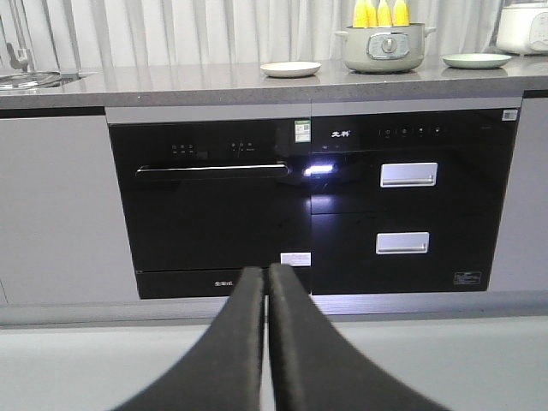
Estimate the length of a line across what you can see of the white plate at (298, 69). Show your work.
Actual span ≈ 17.0 cm
Edges: (262, 69), (318, 69)
Apparent span = 318 - 262 = 56 px
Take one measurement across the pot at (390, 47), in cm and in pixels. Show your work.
Actual span ≈ 23.1 cm
Edges: (343, 50), (423, 46)
Apparent span = √((423 - 343)² + (50 - 46)²) = 80 px
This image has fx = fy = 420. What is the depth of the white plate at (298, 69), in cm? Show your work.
Depth = focal length × actual span / apparent span = 420 × 17.0 / 56 = 127.5 cm
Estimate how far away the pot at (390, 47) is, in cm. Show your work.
Depth = focal length × actual span / apparent span = 420 × 23.1 / 80 = 121.3 cm
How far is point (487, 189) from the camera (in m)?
1.287
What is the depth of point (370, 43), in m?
1.233
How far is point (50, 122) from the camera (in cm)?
120.1
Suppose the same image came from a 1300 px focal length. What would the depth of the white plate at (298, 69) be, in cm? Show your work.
Depth = focal length × actual span / apparent span = 1300 × 17.0 / 56 = 394.6 cm
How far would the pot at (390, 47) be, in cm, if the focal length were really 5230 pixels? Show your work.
Depth = focal length × actual span / apparent span = 5230 × 23.1 / 80 = 1510.2 cm
